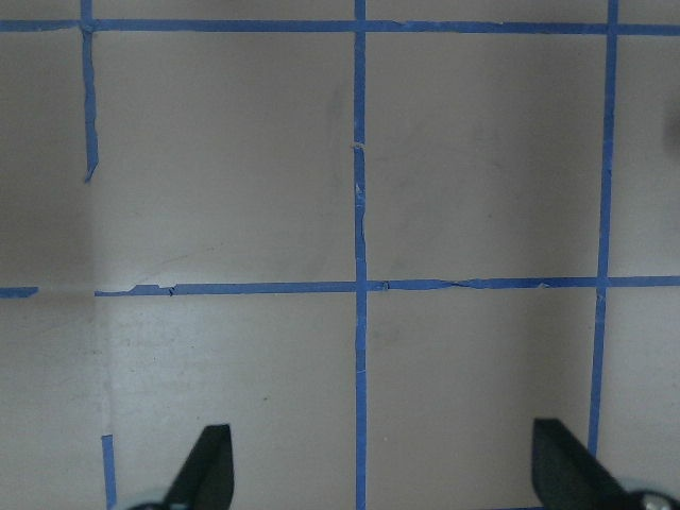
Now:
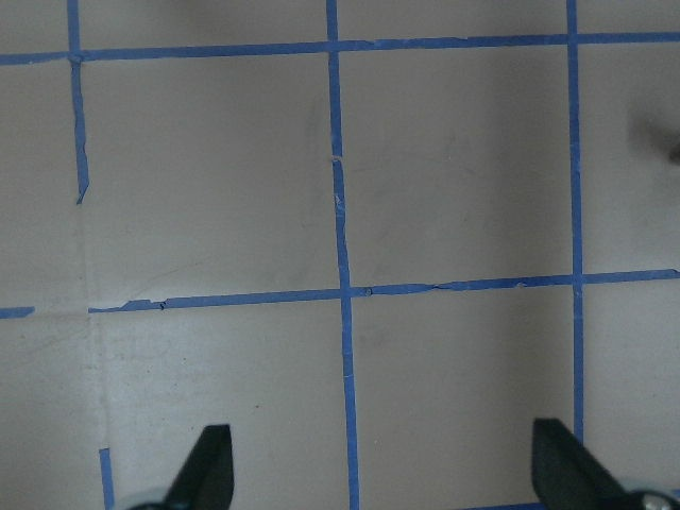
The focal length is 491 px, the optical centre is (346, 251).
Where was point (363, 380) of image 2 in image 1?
[376, 377]
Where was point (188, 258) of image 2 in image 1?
[199, 244]
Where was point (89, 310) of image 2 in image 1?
[95, 293]
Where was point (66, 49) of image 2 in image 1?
[77, 17]
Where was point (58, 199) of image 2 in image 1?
[66, 176]
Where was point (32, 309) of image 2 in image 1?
[36, 290]
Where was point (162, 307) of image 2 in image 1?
[170, 293]
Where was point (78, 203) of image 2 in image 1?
[86, 181]
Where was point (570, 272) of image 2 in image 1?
[594, 274]
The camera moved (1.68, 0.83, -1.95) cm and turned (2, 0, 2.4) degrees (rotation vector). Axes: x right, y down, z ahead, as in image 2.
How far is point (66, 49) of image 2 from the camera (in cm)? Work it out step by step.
In image 1: (77, 17)
Lens distortion: small
Without the rotation = (77, 17) rotated by (-2, 0, -2.4) degrees = (72, 49)
Disparity in x = 72 − 66 = 6 px, too small to triangulate
Estimated depth ≈ 45.8 cm
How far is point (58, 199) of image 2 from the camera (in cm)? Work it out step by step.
In image 1: (66, 176)
Lens distortion: small
Without the rotation = (66, 176) rotated by (-2, 0, -2.4) degrees = (65, 205)
Disparity in x = 65 − 58 = 7 px, too small to triangulate
Estimated depth ≈ 46.8 cm
